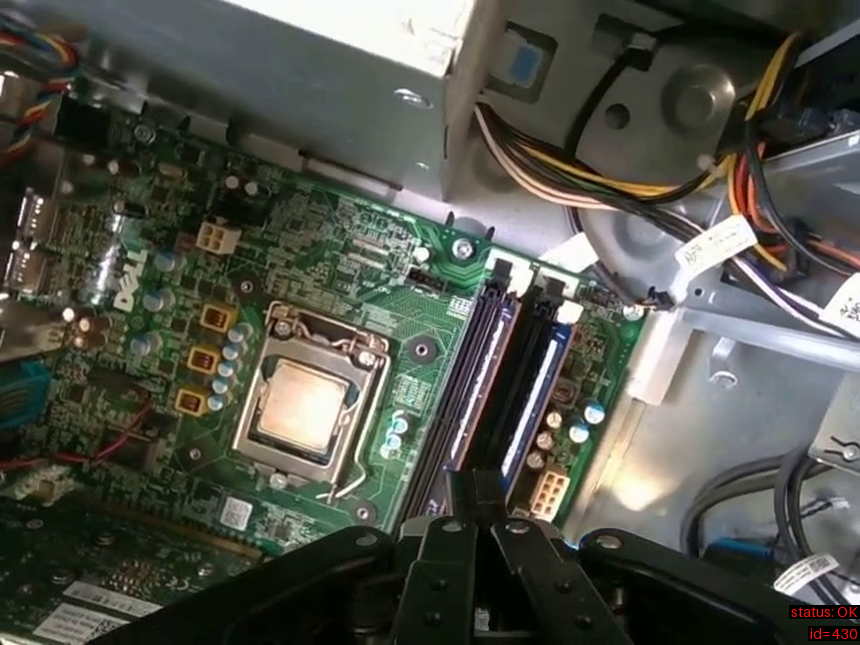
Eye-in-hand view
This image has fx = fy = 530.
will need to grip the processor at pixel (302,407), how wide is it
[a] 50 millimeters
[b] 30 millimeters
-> b
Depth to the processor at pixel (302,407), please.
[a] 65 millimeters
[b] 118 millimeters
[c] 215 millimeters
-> c
